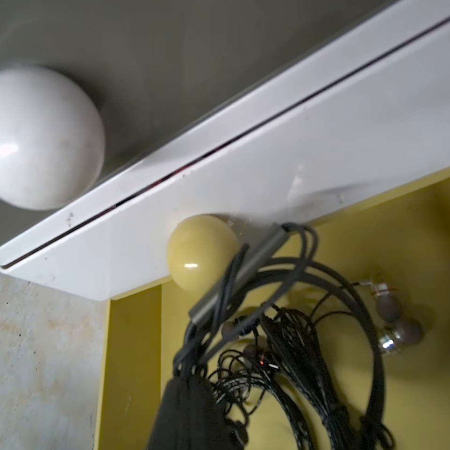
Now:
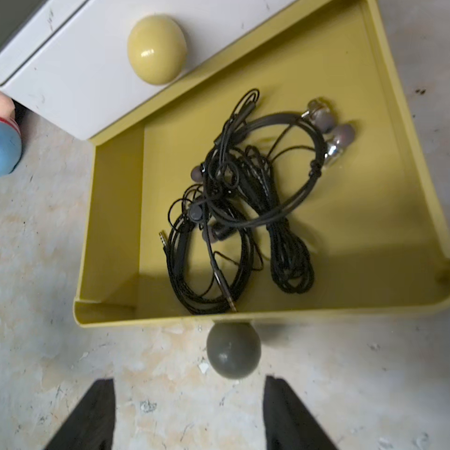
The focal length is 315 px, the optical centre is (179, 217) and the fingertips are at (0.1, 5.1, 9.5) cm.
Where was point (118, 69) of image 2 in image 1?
[147, 252]
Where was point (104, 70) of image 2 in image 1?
[130, 253]
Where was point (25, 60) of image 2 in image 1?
[34, 250]
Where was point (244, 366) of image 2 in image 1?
out of view
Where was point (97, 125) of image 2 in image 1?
[115, 291]
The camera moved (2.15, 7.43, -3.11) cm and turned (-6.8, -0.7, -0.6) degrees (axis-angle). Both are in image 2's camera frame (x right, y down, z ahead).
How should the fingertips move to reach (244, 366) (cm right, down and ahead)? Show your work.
Match in image 1: out of view, so can't triangulate
Estimated depth ≈ 15.5 cm
Right of the camera ≈ 3.2 cm
Down from the camera ≈ 6.9 cm
From the fingertips = (right, down, depth) - fingertips = (3.2, 6.9, 15.5) - (0.1, 5.1, 9.5) = (3.1, 1.8, 6.0) cm
Is that point where the fingertips would close? no
